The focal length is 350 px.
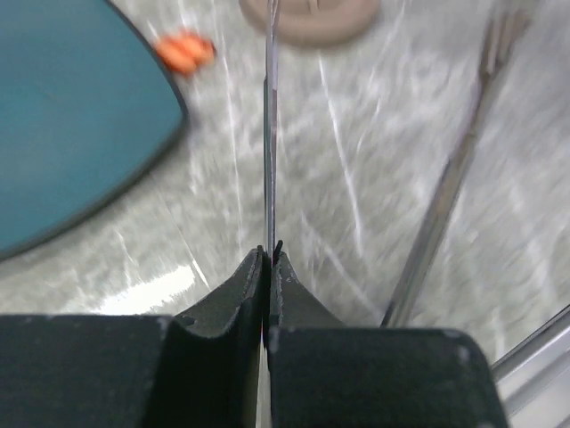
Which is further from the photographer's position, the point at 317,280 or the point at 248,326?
the point at 317,280

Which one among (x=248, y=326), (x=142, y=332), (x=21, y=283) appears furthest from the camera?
(x=21, y=283)

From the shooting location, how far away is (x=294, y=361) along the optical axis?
32 mm

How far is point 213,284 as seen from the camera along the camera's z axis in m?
0.22

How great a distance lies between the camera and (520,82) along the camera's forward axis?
28.8 cm

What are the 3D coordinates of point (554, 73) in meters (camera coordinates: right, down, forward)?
(0.231, -0.122, 0.295)

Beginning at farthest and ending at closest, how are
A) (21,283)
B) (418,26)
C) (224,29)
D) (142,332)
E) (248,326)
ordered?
(418,26) → (224,29) → (21,283) → (248,326) → (142,332)

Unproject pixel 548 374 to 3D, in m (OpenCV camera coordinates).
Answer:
(0.170, 0.101, 0.222)

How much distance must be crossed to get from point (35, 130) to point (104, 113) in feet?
0.15

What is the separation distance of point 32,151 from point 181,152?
9.1 cm

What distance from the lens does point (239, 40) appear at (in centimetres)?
27.2

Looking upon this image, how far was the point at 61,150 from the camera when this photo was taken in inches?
8.68

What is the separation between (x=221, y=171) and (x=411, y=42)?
19.5 cm

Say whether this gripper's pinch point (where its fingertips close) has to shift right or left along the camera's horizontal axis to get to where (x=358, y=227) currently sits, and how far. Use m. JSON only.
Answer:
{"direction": "right", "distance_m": 0.057}

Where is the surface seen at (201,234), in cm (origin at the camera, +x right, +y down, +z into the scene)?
(-5.3, 1.2, 22.8)

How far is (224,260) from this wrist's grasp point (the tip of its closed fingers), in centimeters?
8.2

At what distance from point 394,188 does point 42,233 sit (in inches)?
8.95

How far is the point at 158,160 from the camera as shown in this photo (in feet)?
0.78

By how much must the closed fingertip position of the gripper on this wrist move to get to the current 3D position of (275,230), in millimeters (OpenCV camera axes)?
(0, -8, 84)

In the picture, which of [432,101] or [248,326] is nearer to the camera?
[248,326]

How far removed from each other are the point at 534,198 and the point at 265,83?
0.722ft

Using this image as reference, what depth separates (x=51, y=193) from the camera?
0.688 feet

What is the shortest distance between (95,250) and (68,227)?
0.82 inches

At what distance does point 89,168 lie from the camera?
0.22 metres

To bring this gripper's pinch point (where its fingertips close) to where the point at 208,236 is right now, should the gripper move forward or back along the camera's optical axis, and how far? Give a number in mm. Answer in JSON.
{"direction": "forward", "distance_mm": 79}

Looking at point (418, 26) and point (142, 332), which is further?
point (418, 26)

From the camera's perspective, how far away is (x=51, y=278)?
21.1 cm
